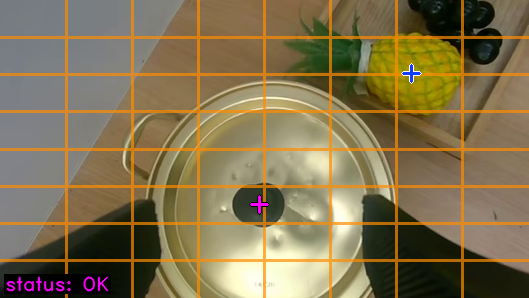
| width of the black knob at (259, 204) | 3.3 centimeters. |
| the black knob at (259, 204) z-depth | 21.3 centimeters. |
